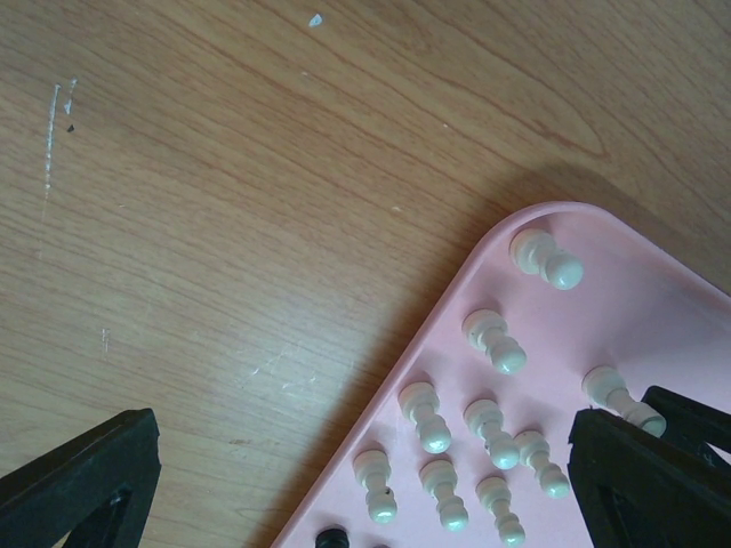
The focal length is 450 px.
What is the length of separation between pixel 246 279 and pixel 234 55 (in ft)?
0.232

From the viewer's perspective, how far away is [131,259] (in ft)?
0.484

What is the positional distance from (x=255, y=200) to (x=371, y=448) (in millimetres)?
115

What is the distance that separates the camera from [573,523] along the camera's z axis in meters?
0.233

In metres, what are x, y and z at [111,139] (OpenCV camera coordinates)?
(-0.075, -0.041, 0.133)

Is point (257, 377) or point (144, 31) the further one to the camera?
point (257, 377)

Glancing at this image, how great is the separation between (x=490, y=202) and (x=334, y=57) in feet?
0.235

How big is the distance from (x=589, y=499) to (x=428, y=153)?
4.23 inches

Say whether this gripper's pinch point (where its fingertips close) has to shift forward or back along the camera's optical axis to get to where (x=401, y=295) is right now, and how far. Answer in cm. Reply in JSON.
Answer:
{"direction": "forward", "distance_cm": 7.2}

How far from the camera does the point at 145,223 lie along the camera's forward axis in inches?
5.65

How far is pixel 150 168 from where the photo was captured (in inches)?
5.41

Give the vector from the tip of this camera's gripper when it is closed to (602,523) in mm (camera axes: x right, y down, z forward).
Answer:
(44, 12, -13)

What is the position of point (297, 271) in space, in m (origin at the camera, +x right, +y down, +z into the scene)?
(-0.022, -0.002, 0.158)

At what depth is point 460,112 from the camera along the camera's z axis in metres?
0.145

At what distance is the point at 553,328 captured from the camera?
7.12 inches

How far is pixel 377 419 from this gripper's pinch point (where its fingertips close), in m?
0.094

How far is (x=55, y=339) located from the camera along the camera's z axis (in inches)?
6.05

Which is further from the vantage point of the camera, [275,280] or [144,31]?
[275,280]

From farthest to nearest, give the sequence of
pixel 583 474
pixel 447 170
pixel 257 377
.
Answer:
pixel 257 377, pixel 447 170, pixel 583 474

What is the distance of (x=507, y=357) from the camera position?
0.149 meters

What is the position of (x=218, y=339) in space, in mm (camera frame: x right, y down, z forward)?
(-52, 23, 163)

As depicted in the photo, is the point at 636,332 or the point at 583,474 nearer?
the point at 583,474

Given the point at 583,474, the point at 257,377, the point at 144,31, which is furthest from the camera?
the point at 257,377

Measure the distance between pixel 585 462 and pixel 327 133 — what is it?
113mm

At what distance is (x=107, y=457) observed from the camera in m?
0.077

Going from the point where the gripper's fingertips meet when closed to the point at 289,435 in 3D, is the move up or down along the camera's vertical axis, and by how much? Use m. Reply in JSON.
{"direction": "down", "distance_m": 0.032}

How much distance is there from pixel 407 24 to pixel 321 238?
71 mm
